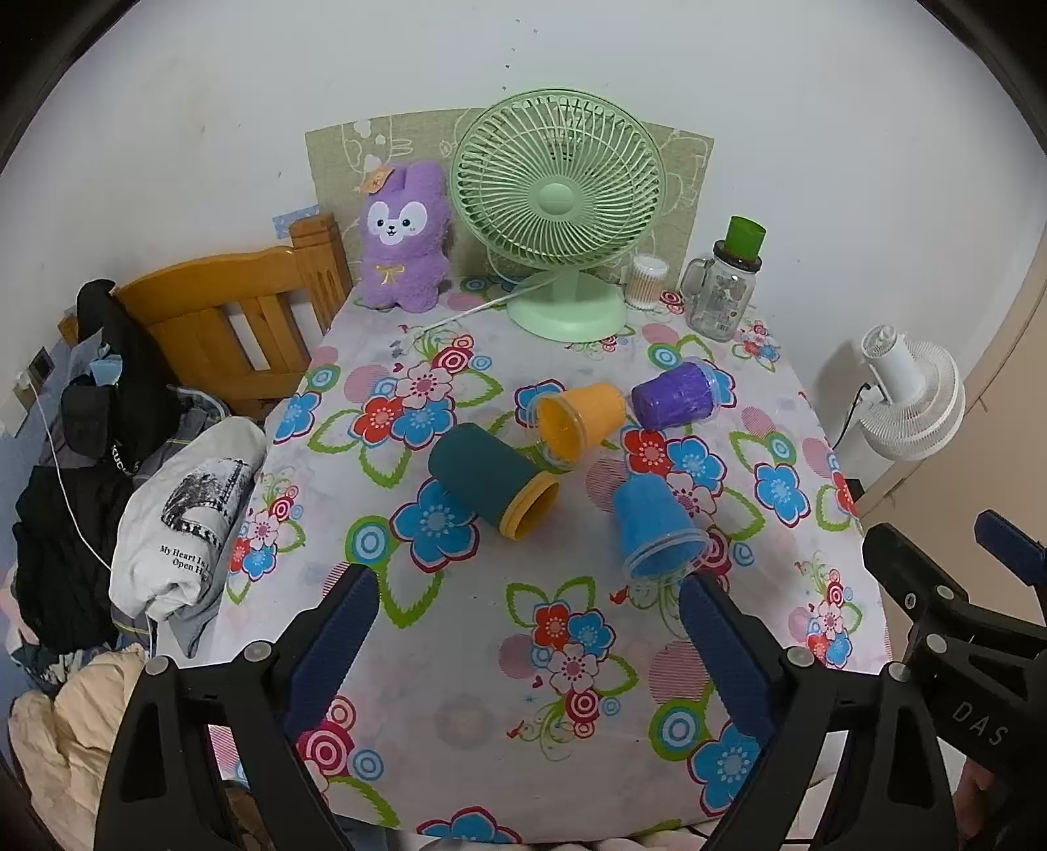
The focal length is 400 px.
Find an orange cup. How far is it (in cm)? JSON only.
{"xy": [576, 421], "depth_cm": 34.8}
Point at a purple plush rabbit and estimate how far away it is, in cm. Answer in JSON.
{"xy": [409, 214], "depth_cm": 45.7}
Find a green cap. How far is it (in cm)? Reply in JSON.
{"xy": [743, 240], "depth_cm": 42.0}
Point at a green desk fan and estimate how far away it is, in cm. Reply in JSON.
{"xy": [557, 179], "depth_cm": 30.9}
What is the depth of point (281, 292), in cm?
56.8
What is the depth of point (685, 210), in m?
0.51
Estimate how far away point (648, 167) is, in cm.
30.1
